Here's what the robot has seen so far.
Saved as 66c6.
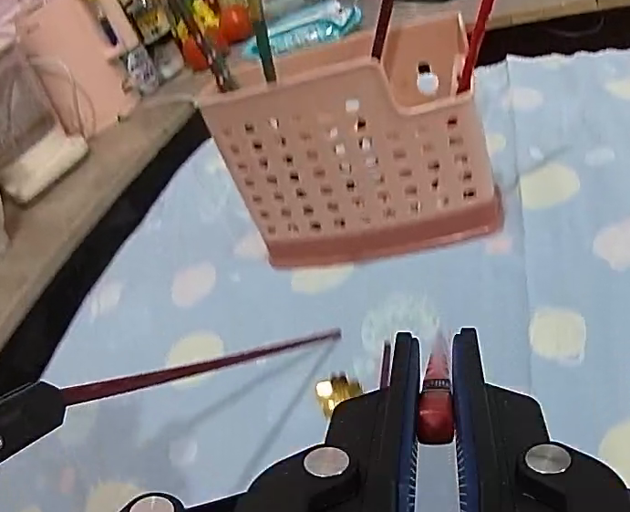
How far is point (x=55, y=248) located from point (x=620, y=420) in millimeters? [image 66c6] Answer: 556 mm
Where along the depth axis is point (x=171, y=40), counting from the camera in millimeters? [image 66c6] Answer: 1063 mm
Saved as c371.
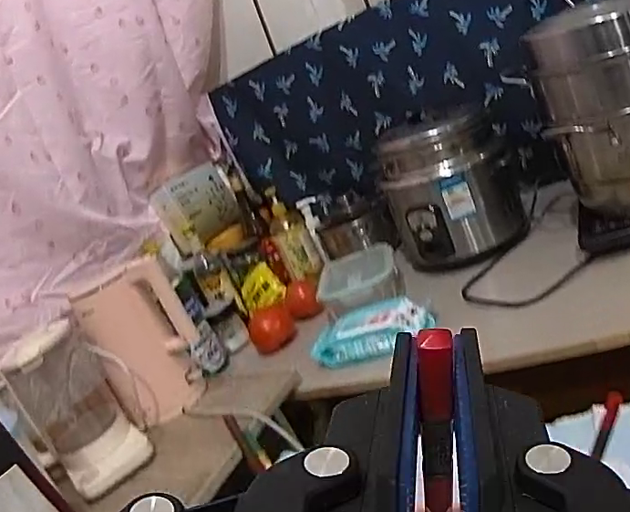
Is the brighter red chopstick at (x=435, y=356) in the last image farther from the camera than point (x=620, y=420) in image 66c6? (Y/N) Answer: N
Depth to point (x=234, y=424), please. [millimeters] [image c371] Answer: 780 mm
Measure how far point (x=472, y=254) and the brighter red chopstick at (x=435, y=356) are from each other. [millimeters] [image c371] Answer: 910 mm
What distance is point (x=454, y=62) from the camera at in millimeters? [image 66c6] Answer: 371 mm
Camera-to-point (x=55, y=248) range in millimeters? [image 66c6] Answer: 577 mm
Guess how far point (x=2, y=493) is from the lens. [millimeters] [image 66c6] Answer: 382 mm
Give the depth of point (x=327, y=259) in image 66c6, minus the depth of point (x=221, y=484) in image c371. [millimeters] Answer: -249 mm
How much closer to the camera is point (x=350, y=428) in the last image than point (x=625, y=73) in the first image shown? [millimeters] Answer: 381 mm
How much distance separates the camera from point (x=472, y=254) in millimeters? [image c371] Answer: 980 mm
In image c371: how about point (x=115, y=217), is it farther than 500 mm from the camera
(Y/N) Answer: Y
